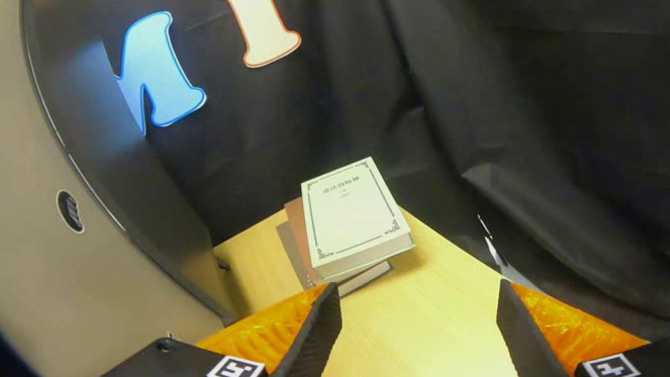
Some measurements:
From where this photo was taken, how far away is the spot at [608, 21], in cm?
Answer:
Approximately 34 centimeters.
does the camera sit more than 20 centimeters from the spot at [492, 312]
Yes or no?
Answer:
yes
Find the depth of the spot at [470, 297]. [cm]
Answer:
The depth is 47 centimeters.
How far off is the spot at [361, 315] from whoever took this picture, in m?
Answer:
The spot at [361, 315] sits about 0.53 meters away.
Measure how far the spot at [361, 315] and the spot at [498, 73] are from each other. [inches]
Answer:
My estimate is 25 inches.
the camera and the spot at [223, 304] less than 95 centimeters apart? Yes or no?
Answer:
yes
